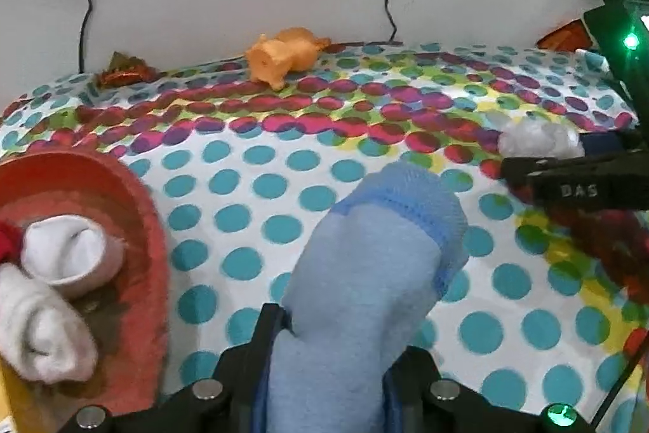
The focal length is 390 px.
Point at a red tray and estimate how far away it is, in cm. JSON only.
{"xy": [89, 188], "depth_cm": 26.0}
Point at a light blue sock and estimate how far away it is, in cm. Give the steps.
Location: (385, 254)
Edge pixels: (284, 297), (401, 353)
Size in pixels = sqrt((401 - 284)**2 + (353 - 297)**2) = 130 px
Actual size ~ 3.3 cm
Depth = focal length * actual size / size in pixels = 390 * 3.3 / 130 = 9.9 cm
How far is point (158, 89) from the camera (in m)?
0.383
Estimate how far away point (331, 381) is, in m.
0.080
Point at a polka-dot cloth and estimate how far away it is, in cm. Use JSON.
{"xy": [240, 165], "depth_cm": 28.2}
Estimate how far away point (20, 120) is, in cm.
33.2
